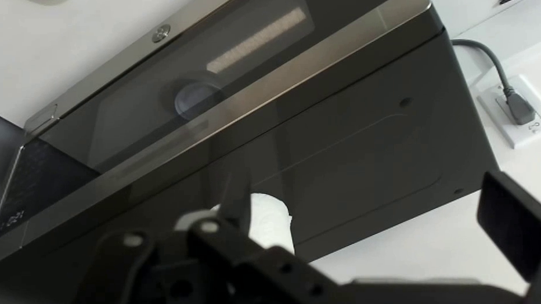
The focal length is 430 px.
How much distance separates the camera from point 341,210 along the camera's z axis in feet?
1.761

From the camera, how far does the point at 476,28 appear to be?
0.722 metres

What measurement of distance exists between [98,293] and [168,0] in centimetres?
64.5

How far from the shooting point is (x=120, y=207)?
0.470 m

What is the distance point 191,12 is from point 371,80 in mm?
360

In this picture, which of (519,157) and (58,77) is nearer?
(519,157)

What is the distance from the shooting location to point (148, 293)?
0.104 m

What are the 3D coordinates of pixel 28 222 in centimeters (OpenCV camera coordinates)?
(-29.2, 8.5, 52.9)

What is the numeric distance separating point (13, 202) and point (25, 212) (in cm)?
5.3

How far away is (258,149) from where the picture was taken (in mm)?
428

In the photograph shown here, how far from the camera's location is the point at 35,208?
0.589 m

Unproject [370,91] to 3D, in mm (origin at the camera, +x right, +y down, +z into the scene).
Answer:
(92, -55, 388)

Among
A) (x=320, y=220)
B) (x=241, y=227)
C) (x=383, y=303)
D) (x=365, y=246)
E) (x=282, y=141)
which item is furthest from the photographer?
(x=365, y=246)

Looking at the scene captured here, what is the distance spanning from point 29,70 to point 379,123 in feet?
2.003

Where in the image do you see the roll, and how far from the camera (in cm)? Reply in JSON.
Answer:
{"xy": [271, 220], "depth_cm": 47.1}

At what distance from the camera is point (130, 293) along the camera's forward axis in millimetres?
91

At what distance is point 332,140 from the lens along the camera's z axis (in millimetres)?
432

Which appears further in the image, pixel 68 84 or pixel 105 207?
pixel 68 84
